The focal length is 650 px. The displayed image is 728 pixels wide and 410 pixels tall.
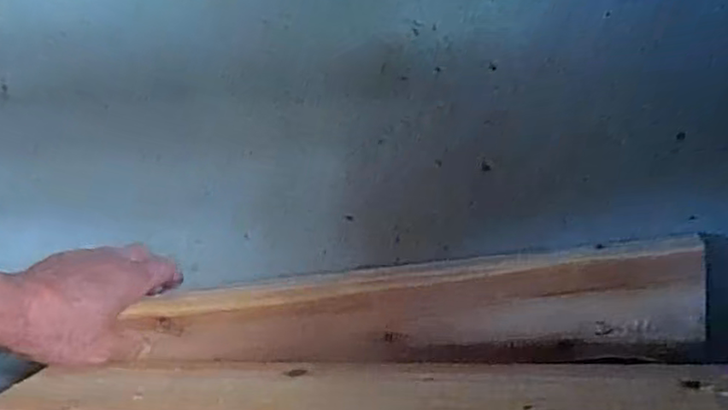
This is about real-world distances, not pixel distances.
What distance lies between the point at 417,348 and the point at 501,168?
147mm

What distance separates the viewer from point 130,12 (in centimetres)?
43.4

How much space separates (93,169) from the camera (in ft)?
1.606

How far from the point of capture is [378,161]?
0.444m

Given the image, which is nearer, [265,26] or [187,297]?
[265,26]

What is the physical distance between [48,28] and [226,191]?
0.163 m

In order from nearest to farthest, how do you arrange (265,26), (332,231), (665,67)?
(665,67)
(265,26)
(332,231)

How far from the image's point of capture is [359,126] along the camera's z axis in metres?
0.434

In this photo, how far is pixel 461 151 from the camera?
0.427 metres

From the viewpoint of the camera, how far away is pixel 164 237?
0.500 m

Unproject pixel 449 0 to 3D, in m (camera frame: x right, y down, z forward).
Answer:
(0.052, -0.123, 0.391)

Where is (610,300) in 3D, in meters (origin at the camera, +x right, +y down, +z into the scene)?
(0.164, 0.063, 0.433)

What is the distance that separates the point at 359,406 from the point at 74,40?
0.309 meters

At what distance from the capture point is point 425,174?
0.440 meters

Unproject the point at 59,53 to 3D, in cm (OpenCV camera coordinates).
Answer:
(-21.1, -10.5, 45.2)

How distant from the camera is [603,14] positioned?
0.378 meters

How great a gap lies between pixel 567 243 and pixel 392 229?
120 mm

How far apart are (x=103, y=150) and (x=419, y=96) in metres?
0.239

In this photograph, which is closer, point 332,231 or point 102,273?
point 102,273

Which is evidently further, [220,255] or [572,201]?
[220,255]

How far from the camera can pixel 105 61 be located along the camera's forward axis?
452 mm

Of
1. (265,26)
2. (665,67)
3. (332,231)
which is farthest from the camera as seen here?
(332,231)

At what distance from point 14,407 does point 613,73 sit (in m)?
0.443
